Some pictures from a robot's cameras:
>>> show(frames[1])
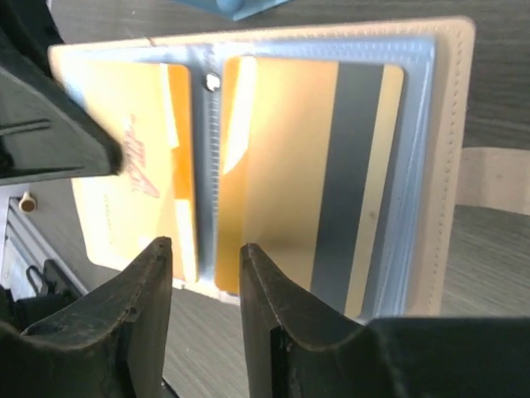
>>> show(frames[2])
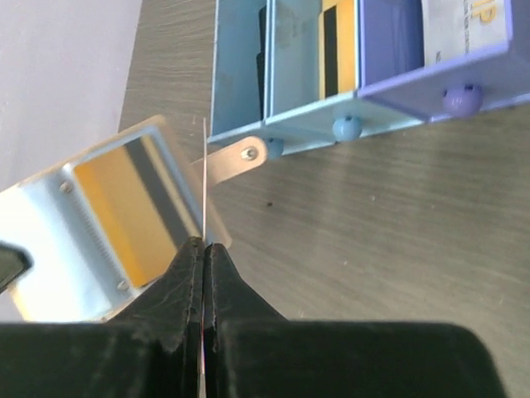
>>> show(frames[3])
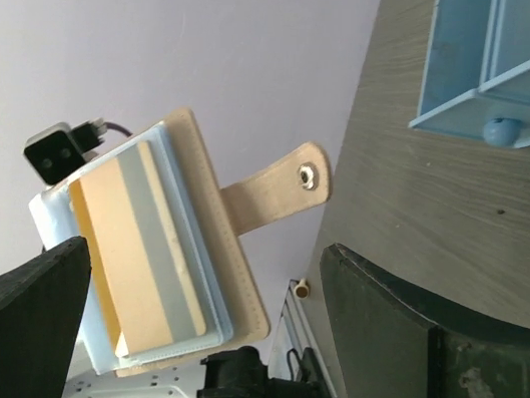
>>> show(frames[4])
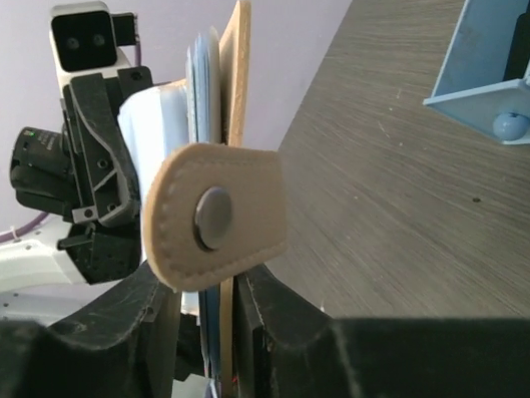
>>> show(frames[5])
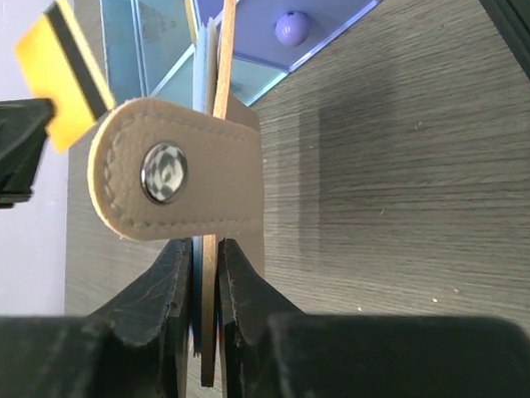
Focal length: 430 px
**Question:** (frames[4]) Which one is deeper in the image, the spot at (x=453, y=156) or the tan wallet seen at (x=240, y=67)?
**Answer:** The spot at (x=453, y=156).

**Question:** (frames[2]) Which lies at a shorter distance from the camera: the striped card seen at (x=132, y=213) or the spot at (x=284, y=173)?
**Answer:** The striped card seen at (x=132, y=213).

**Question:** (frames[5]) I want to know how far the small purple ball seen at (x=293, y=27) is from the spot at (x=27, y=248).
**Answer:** About 67.6 centimetres.

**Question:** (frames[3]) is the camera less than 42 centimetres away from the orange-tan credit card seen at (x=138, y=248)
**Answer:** Yes.

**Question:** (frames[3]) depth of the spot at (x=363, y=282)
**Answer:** About 11.0 centimetres.

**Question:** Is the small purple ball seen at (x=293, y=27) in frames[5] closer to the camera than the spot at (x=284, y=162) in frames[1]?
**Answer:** No.

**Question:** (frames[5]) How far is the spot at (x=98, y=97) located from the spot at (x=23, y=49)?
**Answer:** About 7.0 centimetres.

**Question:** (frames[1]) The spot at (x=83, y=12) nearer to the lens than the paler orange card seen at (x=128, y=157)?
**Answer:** No.

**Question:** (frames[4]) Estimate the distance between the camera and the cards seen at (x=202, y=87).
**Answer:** About 11.2 centimetres.

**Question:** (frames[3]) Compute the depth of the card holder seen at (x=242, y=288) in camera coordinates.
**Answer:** About 17.8 centimetres.

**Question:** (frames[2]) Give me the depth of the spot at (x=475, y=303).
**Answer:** About 26.5 centimetres.

